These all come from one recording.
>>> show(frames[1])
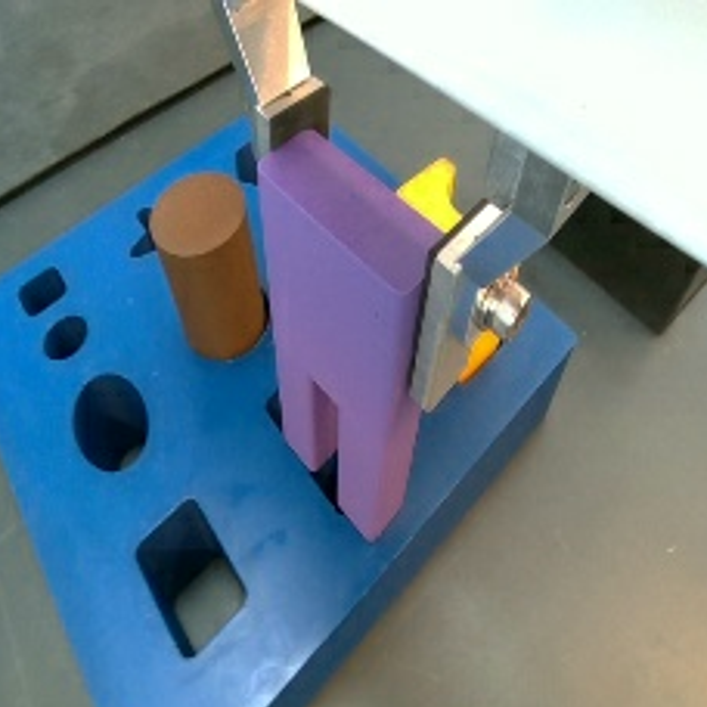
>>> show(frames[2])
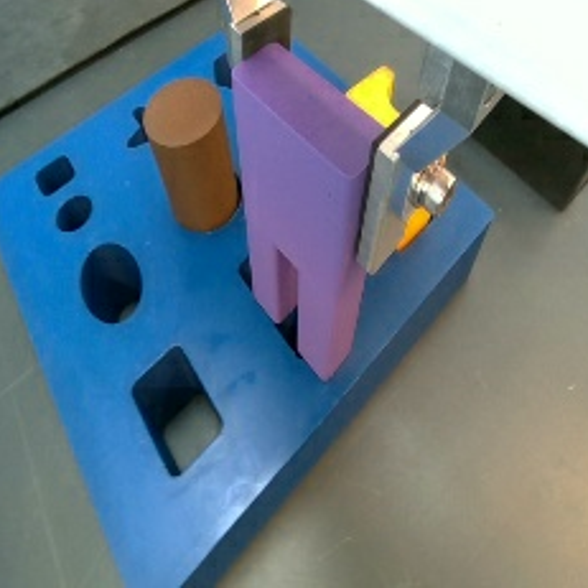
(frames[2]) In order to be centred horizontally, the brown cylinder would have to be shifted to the right.
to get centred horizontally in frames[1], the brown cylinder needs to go right.
